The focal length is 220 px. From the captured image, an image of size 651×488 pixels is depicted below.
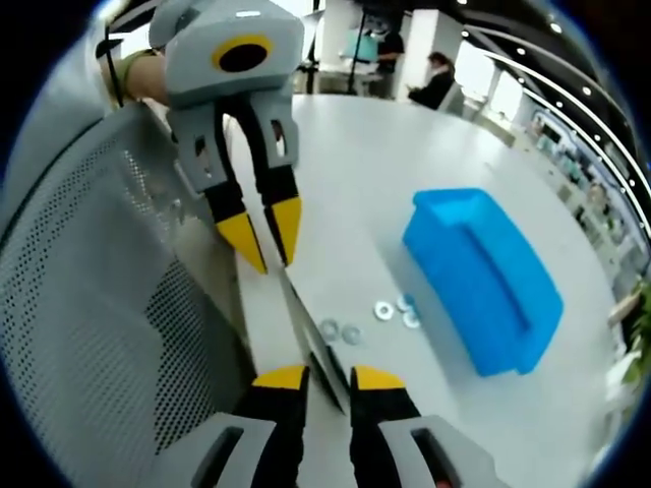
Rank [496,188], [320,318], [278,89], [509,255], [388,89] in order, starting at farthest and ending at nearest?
1. [388,89]
2. [496,188]
3. [509,255]
4. [320,318]
5. [278,89]

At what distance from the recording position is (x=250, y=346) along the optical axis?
13.6cm

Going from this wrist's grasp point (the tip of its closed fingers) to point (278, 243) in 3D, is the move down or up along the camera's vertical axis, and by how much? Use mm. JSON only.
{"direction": "up", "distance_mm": 74}

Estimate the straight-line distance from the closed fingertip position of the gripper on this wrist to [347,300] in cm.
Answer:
5.0

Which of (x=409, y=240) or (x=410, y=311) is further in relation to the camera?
(x=409, y=240)

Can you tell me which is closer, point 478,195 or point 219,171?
point 219,171

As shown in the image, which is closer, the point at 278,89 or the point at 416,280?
the point at 278,89

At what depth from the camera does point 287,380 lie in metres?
0.087

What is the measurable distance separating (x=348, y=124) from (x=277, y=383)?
461 millimetres

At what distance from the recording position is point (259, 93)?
101 mm

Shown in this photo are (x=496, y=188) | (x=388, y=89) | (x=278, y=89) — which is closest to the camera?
(x=278, y=89)

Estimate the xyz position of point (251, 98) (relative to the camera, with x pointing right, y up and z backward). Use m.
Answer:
(-0.048, 0.101, -0.100)

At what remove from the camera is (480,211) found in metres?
0.203

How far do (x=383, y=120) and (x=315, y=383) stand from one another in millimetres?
552

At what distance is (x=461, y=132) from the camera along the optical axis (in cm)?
54.1

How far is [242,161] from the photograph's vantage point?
0.267 metres

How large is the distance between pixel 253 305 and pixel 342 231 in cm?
10.6

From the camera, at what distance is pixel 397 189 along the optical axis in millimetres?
257

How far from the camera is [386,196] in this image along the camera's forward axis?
0.244 metres

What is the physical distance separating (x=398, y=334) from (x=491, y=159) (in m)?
0.628

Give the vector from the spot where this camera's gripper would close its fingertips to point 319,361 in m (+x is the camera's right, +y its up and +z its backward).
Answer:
(-0.009, -0.006, -0.009)

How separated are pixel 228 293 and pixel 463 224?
0.266 metres

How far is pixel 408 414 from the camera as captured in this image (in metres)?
0.056

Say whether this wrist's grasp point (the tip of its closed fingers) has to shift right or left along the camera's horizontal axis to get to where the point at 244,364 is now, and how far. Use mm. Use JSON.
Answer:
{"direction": "left", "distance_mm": 63}

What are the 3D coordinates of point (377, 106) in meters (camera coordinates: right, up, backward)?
(0.156, 0.484, -0.537)

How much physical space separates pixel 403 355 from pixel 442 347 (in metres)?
0.037

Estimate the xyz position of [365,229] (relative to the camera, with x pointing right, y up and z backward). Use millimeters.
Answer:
(37, 31, -208)
